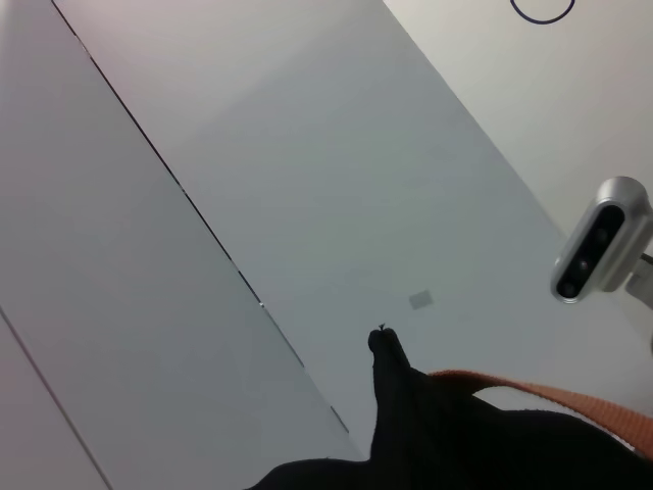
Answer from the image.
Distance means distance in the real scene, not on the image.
<question>Measure the spot at pixel (x=532, y=31) to the spot at pixel (x=515, y=276), straight line. Tell me briefly.</question>
<answer>Approximately 325 mm.</answer>
<question>Depth reading at the spot at pixel (x=532, y=31)? Tell me briefly.</question>
<answer>Maybe 830 mm.</answer>
<question>What is the distance between the camera and the spot at pixel (x=137, y=411)? Tell me briefly.</question>
<answer>Somewhere near 612 mm.</answer>
<question>Which is further into the scene, the spot at pixel (x=137, y=329) or the spot at pixel (x=515, y=276)? Answer in a sentence.</question>
<answer>The spot at pixel (x=515, y=276) is farther.</answer>
